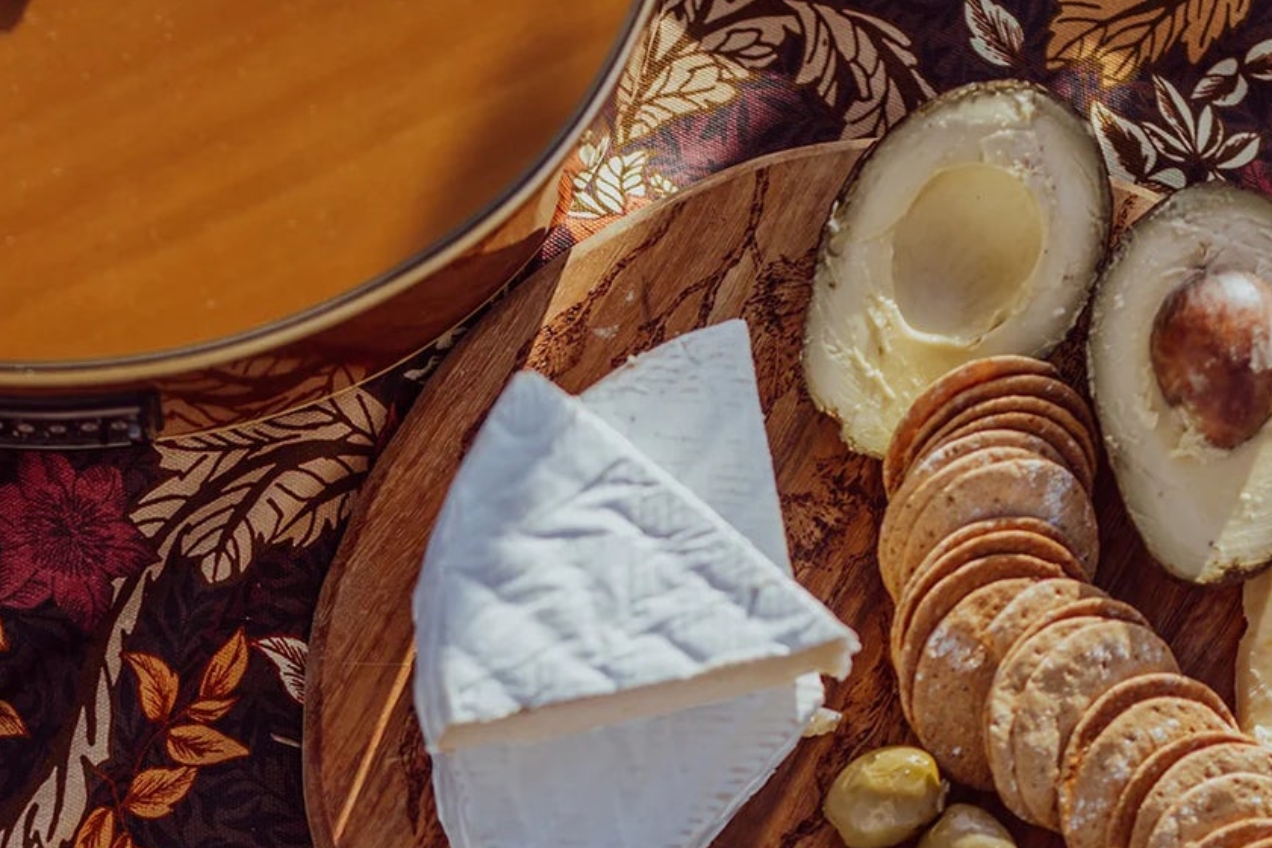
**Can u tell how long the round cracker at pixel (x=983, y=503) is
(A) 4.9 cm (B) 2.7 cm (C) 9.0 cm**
A

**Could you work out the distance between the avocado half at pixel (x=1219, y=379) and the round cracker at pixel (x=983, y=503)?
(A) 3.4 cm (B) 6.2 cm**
B

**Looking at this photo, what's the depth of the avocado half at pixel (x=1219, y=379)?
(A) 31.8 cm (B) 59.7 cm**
B

